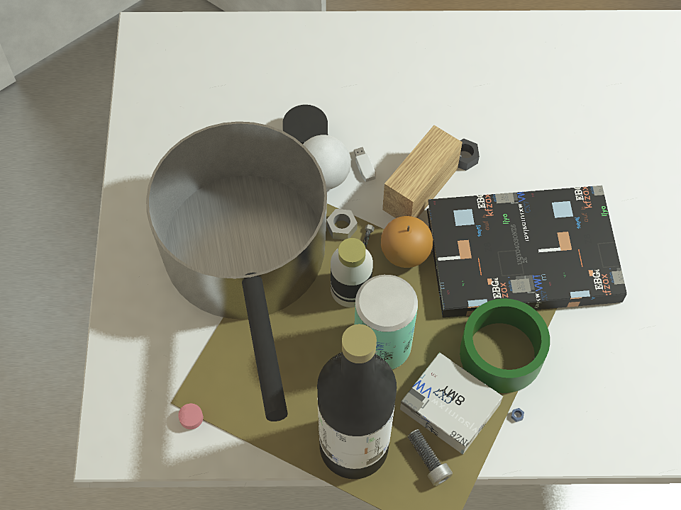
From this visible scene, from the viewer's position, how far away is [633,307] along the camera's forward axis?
4.385 feet

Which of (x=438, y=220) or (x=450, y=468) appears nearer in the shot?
(x=450, y=468)

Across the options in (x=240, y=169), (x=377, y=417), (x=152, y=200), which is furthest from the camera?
(x=240, y=169)

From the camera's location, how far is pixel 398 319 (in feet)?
3.916

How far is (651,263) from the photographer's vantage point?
1363 millimetres

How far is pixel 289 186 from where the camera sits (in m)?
1.399

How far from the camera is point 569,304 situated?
1.327 meters

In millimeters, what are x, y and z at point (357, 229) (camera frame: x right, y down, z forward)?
(21, -30, 1379)

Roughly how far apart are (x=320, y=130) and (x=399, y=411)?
1.198 feet

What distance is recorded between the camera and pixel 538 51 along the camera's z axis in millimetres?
1502

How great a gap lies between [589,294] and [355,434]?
1.208 feet

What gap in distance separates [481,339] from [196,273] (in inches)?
13.25

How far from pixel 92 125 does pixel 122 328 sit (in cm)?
114.4

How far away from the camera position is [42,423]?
2.087m

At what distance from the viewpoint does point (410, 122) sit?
145.2cm

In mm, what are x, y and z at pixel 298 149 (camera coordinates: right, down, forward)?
(-48, -120, 1309)

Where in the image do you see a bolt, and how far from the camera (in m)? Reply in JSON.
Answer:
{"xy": [367, 234], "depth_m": 1.368}

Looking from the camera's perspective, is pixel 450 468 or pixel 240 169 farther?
pixel 240 169
